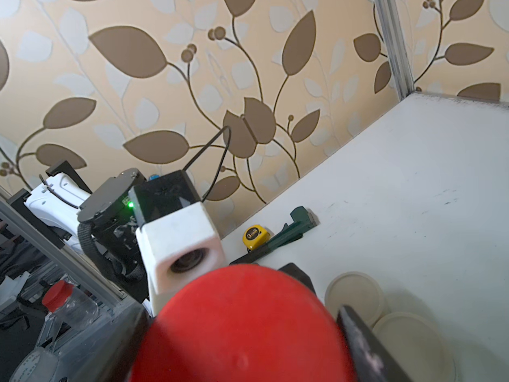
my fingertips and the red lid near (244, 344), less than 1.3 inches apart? yes
